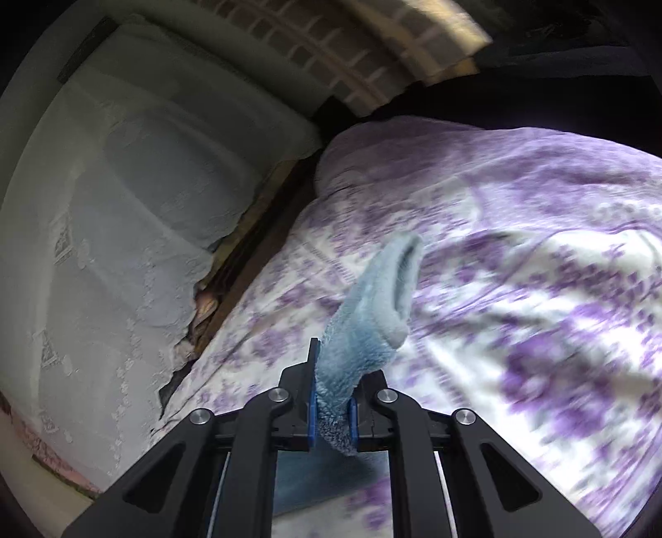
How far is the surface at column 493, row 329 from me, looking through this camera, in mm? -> 117 millimetres.
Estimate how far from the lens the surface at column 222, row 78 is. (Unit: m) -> 0.51 metres.
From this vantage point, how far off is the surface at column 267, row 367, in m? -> 0.31 metres.
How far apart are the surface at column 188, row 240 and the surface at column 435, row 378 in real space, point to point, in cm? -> 61 centimetres.
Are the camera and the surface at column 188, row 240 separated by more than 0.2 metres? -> Yes.
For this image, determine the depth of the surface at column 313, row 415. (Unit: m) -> 0.07 metres.
